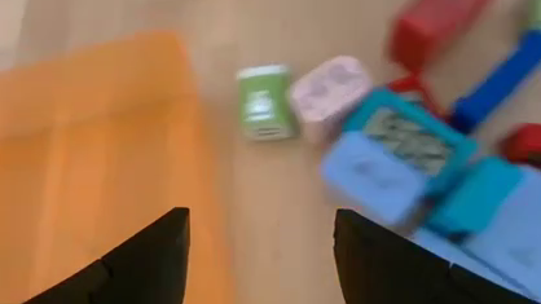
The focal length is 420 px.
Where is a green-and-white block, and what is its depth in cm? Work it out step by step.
Position in the image: (263, 101)
Opposite edges: (263, 66), (270, 140)
Apparent size = √((270 - 263)² + (140 - 66)²) = 74 px
Physical size ≈ 4.7 cm
Distance = focal length × physical size / apparent size = 420 × 4.7 / 74 = 26.7 cm
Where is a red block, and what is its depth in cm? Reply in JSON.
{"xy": [444, 13], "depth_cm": 23.8}
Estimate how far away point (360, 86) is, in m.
0.235
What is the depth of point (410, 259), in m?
0.075
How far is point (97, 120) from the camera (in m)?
0.313
